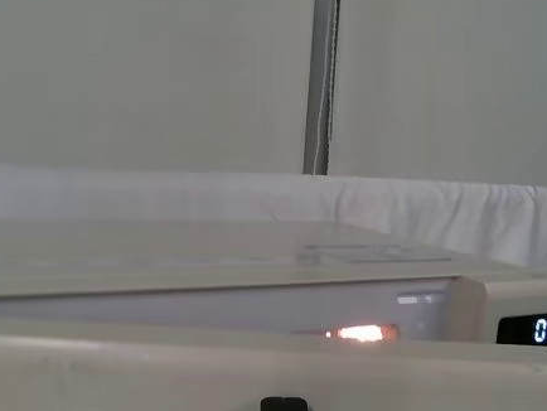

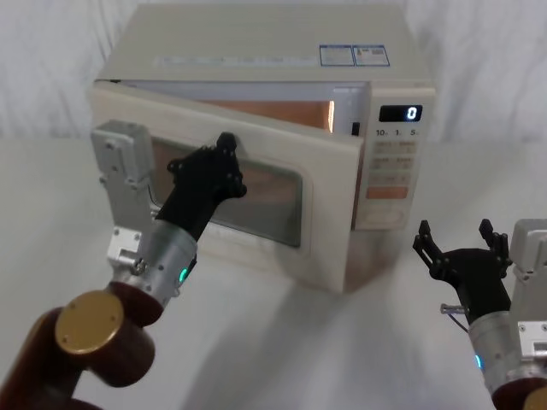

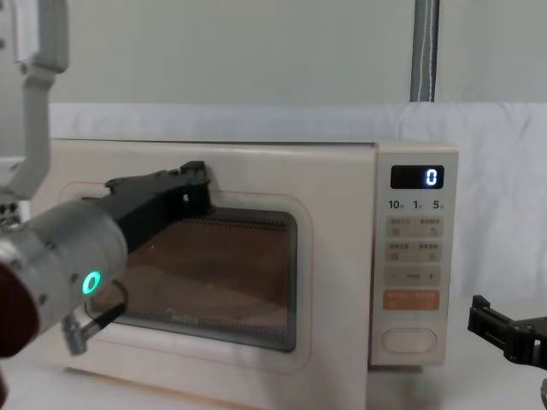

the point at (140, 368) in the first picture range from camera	17cm
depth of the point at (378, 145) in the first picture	95cm
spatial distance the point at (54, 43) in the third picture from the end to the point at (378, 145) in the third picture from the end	58cm
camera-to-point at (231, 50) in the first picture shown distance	84cm
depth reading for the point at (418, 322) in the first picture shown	29cm
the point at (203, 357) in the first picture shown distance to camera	17cm
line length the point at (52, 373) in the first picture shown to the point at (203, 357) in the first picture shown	5cm
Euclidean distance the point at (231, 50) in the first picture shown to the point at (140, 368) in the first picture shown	73cm
